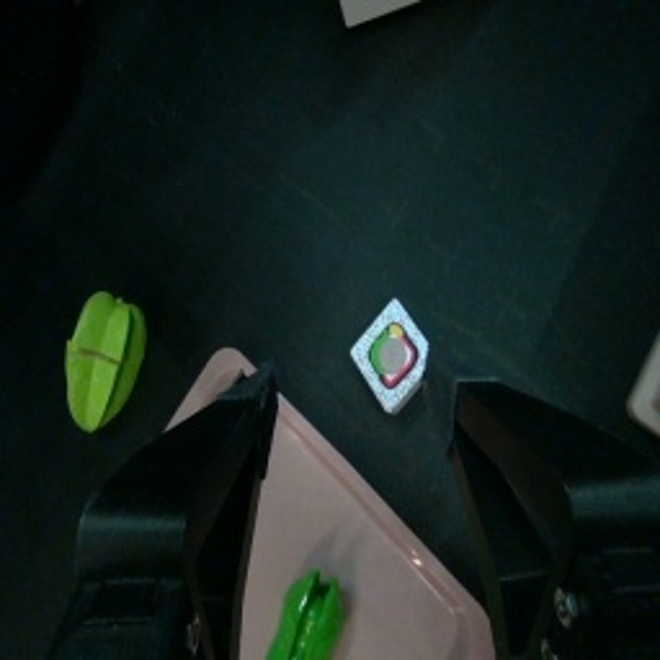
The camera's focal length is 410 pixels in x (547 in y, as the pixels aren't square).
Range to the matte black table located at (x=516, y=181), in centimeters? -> Roughly 25.5 centimeters.
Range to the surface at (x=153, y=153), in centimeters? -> Roughly 35.1 centimeters.
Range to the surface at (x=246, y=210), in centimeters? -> Roughly 31.1 centimeters.
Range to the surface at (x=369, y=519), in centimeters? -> Roughly 24.3 centimeters.
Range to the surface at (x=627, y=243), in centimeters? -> Roughly 23.0 centimeters.
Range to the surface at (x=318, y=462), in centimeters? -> Roughly 25.8 centimeters.
